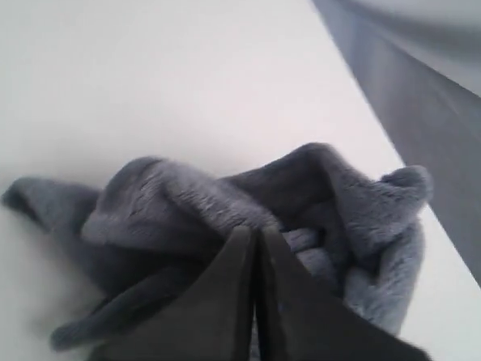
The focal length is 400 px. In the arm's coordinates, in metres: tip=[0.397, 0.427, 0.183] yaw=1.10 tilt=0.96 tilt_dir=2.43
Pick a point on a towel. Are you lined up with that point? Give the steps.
Towel: pixel (317, 189)
Where the gripper would land if lowered vertically: (153, 356)
Gap right in the image ≈ 0.074 m
Gap up in the image ≈ 0.088 m
Image right, in the arm's axes = (cos(yaw), sin(yaw)) = (cos(1.10), sin(1.10)) = (0.454, 0.891)
Image up, in the arm's axes = (-sin(yaw), cos(yaw)) = (-0.891, 0.454)
Move = gap right · image right + gap up · image up = 0.074 · (0.454, 0.891) + 0.088 · (-0.891, 0.454) = (-0.045, 0.106) m
New position = tip + move = (0.397, 0.427) + (-0.045, 0.106) = (0.352, 0.533) m
Length of the move = √((-0.045)² + 0.106²) = 0.115 m
Lined up (within 0.02 m)? 0.115 ≥ 0.02, so no
